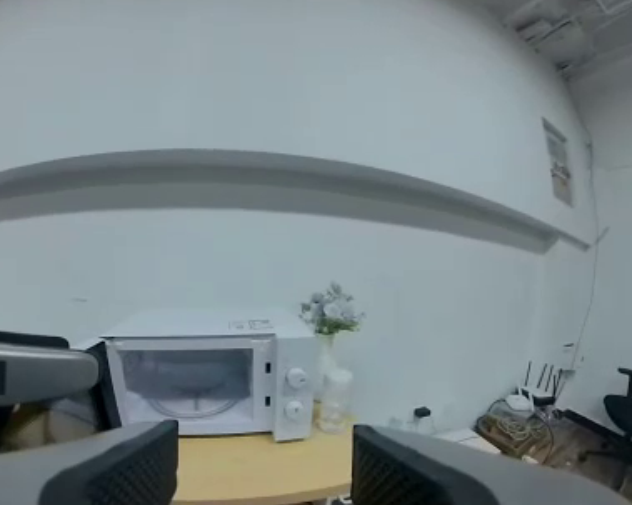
From where this photo was taken, how far away is pixel (270, 304)? A rough figure will do. Say it as you would aloud.
Answer:
Ninety-two centimetres
Estimate the distance from the camera to pixel (229, 387). A rough figure will do. Say it as you would aloud.
Answer:
Fifty-eight centimetres
Is the camera more than 80 centimetres away from pixel (492, 217)? Reply YES or NO.
Answer:
YES
What's the as-the-crow-flies distance from pixel (70, 337) to pixel (457, 354)? A rough figure will do. Say it as you would aloud.
Answer:
One hundred eighty-two centimetres
